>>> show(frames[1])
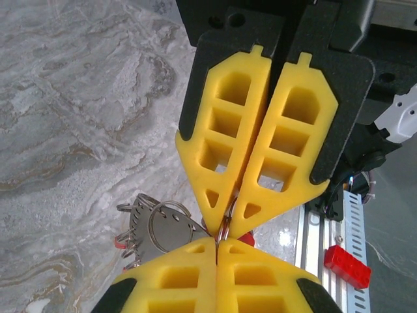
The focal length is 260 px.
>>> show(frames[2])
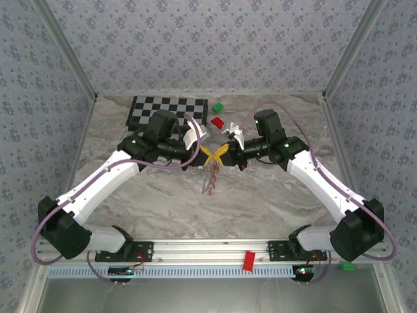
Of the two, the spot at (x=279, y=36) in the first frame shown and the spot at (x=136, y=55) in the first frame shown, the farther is the spot at (x=136, y=55) in the first frame shown.
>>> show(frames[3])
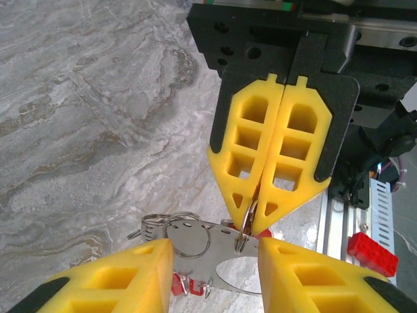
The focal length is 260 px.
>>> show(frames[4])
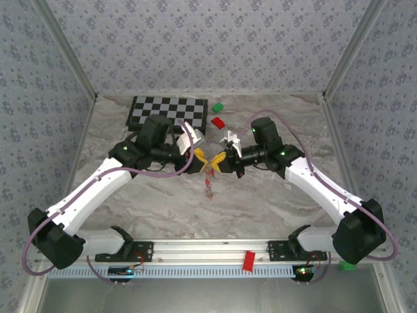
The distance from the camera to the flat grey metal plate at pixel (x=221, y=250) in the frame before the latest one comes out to 12.5 centimetres.
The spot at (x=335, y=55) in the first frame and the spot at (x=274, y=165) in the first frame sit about 3.9 centimetres from each other.
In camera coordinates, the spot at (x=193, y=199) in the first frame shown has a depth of 38.3 centimetres.
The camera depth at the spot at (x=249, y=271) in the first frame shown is 7.1 centimetres.
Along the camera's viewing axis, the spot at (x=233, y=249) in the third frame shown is 12.2 centimetres out.
